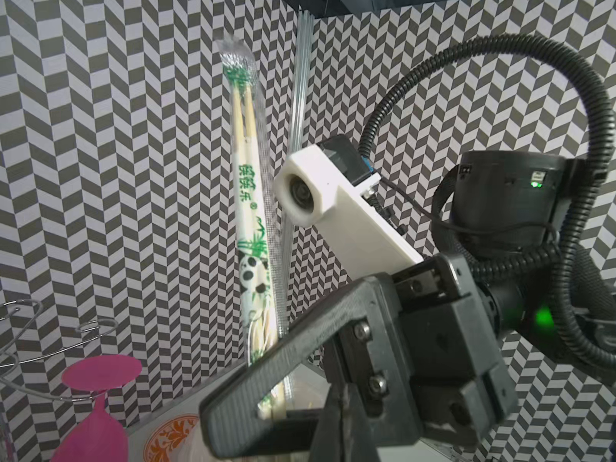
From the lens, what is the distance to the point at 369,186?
14.6cm

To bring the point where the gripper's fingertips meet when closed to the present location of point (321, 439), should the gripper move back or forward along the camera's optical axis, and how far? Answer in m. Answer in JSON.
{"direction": "back", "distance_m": 0.031}

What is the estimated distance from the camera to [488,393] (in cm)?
9.1

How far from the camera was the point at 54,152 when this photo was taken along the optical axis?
1.330ft

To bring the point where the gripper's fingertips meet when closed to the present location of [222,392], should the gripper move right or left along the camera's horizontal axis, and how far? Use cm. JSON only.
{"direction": "left", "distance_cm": 3.6}

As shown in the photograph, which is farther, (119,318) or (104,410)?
(119,318)

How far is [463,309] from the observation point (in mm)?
96

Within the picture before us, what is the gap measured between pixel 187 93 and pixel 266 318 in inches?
21.01

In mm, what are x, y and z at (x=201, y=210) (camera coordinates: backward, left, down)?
(-590, 228, -37)

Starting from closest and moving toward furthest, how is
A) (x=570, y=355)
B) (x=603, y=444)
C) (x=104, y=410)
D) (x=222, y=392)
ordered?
(x=222, y=392) < (x=570, y=355) < (x=104, y=410) < (x=603, y=444)

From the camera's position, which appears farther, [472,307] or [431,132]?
[431,132]

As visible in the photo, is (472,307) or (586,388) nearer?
(472,307)

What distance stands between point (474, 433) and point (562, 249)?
0.105m

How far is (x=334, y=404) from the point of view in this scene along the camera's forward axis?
0.238ft

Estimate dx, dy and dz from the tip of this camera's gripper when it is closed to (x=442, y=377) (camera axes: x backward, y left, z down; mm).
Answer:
(-9, -47, 0)

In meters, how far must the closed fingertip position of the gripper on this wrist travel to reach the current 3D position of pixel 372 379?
0.023

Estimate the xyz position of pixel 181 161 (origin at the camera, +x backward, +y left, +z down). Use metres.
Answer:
(-0.535, 0.241, -0.122)

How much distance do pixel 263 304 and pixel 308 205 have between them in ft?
0.191

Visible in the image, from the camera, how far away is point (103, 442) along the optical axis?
333 millimetres

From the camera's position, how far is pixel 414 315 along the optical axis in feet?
0.357

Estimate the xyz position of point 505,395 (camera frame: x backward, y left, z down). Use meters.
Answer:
(-0.091, -0.078, 0.061)

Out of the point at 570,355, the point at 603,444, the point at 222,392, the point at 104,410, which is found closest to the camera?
the point at 222,392

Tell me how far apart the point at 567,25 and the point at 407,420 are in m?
0.633

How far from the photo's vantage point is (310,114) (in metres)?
0.716

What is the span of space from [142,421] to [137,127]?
58.8cm

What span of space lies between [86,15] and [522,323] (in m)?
0.598

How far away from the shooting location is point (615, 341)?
131 millimetres
